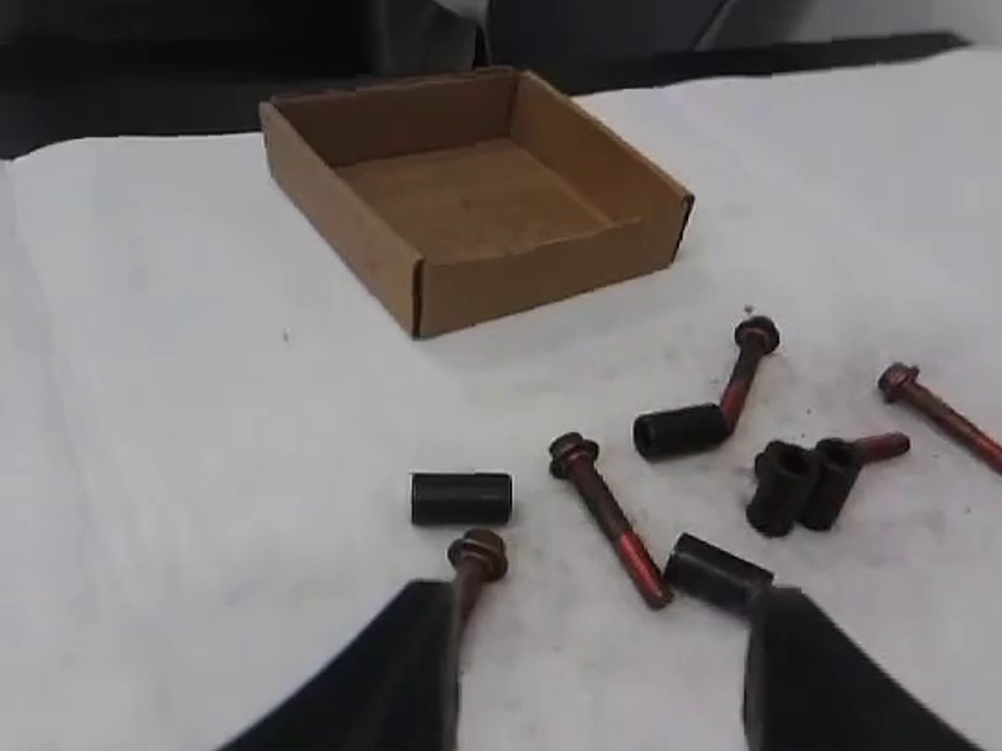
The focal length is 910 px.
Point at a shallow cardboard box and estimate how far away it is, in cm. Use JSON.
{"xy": [540, 269], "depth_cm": 40.7}
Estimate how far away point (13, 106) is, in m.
0.477
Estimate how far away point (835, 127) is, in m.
0.641
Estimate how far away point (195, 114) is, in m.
0.503
